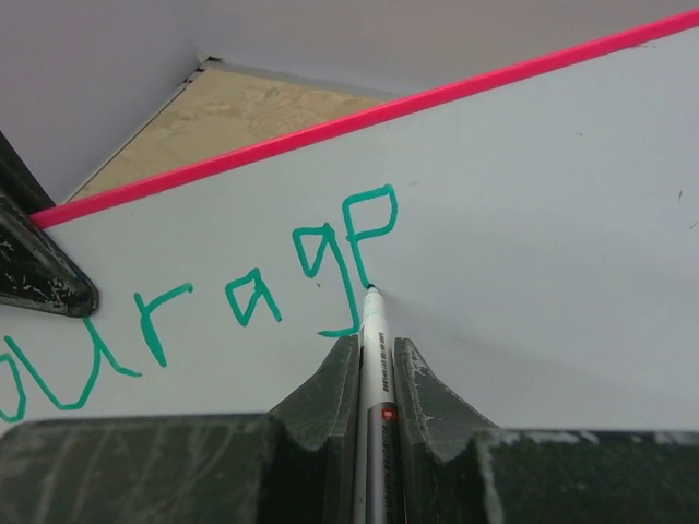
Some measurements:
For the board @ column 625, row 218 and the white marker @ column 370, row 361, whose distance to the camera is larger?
The board.
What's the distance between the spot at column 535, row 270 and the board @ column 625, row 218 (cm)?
3.6 cm.
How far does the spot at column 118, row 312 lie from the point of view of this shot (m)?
0.185 m.
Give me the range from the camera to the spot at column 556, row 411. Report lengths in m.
0.186 m.
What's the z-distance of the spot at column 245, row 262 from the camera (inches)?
6.9 in.
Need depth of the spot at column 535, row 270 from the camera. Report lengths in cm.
16.7 cm.
